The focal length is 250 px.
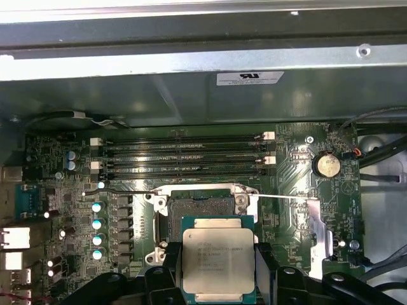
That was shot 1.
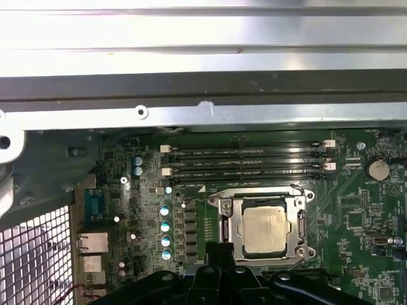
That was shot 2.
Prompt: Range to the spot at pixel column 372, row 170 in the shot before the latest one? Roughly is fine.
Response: The depth is 0.24 m.

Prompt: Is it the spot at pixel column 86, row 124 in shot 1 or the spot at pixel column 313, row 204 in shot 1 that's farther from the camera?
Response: It's the spot at pixel column 86, row 124 in shot 1.

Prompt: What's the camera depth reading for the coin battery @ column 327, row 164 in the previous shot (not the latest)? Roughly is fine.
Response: It's about 0.22 m away.

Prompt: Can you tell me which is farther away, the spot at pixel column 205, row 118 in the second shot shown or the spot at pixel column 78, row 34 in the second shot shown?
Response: The more distant is the spot at pixel column 78, row 34 in the second shot shown.

